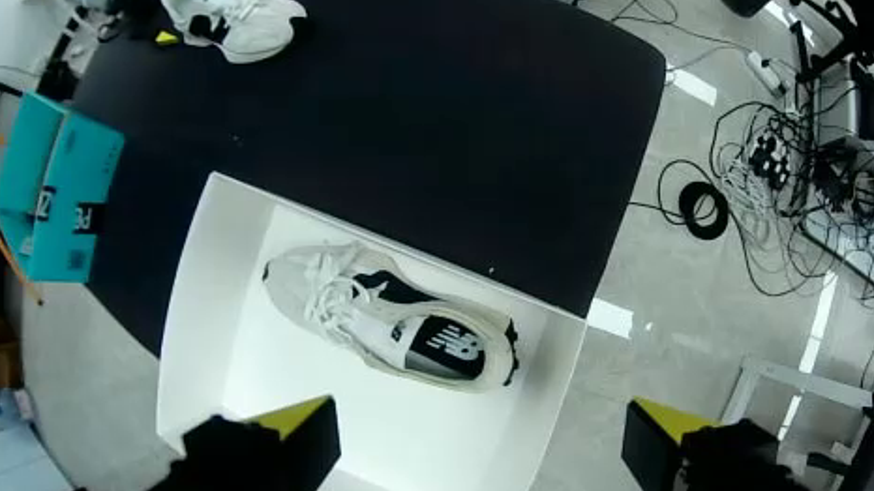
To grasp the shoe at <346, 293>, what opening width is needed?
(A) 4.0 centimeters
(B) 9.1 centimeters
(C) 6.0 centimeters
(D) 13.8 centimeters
(B)
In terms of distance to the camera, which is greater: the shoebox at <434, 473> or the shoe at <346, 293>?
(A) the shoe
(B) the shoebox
(B)
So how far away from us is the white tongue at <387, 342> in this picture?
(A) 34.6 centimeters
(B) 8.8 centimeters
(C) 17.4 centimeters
(A)
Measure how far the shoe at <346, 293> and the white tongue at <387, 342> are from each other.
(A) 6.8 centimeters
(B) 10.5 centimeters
(A)
